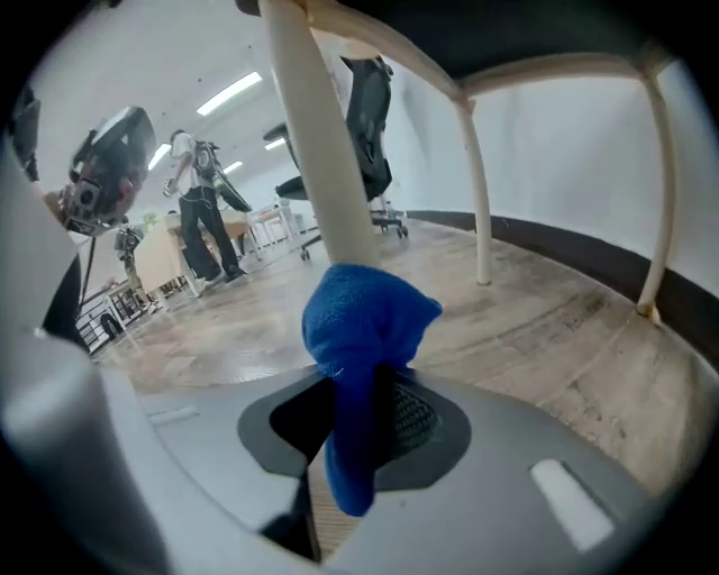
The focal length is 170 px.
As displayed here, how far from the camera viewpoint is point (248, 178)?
4.212m

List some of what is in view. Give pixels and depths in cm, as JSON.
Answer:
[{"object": "blue cloth", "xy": [360, 338], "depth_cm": 8.3}, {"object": "pale wooden chair leg", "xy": [317, 136], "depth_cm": 7.5}]

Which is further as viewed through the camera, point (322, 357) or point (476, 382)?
point (476, 382)

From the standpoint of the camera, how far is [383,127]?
72.8 cm

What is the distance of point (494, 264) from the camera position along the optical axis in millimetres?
367

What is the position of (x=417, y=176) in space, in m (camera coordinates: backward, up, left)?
(-1.063, 0.743, -0.409)

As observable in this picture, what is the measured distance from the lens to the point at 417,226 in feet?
3.570

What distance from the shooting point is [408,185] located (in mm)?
1304

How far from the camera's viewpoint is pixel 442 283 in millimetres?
367

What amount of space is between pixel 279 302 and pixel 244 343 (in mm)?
199

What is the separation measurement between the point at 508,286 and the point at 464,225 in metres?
0.533

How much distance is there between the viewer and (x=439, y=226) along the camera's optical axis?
91.8cm

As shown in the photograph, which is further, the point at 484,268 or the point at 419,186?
the point at 419,186

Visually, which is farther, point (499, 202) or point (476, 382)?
point (499, 202)

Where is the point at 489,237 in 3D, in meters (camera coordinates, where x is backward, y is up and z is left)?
(-0.270, 0.083, -0.244)

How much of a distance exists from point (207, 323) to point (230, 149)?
593.8 cm

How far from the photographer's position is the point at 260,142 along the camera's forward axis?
3.675 m

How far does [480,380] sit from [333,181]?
23.7 cm
